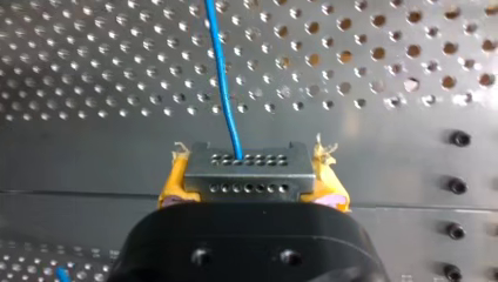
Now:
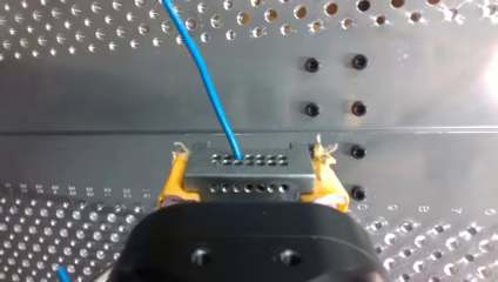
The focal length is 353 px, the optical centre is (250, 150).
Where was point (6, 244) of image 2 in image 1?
out of view
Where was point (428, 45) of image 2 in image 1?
out of view
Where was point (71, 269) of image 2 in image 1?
out of view
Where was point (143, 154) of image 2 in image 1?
hidden
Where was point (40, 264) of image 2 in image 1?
out of view
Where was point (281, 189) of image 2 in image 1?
moved
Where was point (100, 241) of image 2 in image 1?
out of view
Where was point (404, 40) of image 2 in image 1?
out of view
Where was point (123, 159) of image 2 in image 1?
hidden
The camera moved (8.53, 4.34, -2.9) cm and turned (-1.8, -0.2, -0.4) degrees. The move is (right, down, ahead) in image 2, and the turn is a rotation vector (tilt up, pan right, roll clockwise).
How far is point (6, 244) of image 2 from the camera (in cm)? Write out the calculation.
Match in image 1: out of view, so can't triangulate
Estimated depth ~ 41.3 cm
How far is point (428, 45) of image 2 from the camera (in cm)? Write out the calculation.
Match in image 1: out of view, so can't triangulate
Estimated depth ~ 23.9 cm
